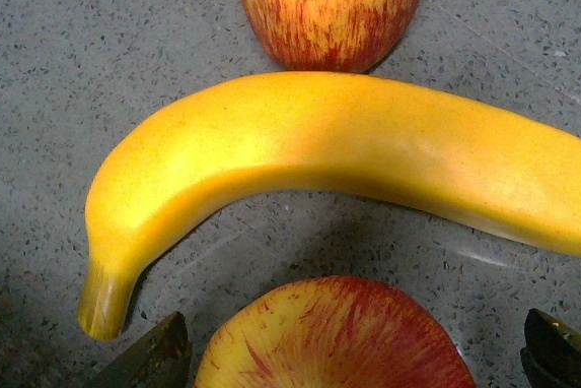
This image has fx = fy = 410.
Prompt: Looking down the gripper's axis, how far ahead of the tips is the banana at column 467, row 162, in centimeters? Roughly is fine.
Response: Close to 3 centimeters.

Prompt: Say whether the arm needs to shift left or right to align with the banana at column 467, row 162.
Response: From what I can see, right.

